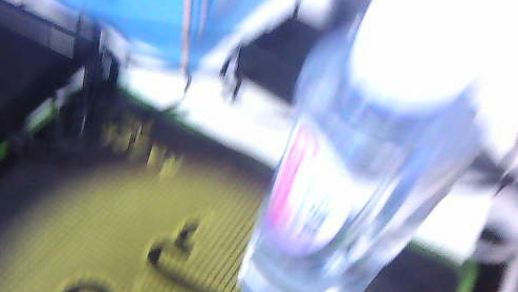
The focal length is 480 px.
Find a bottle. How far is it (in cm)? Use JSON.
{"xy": [385, 136], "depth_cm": 13.1}
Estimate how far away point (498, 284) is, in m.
0.298
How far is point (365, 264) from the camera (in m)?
0.178
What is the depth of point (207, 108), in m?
0.349
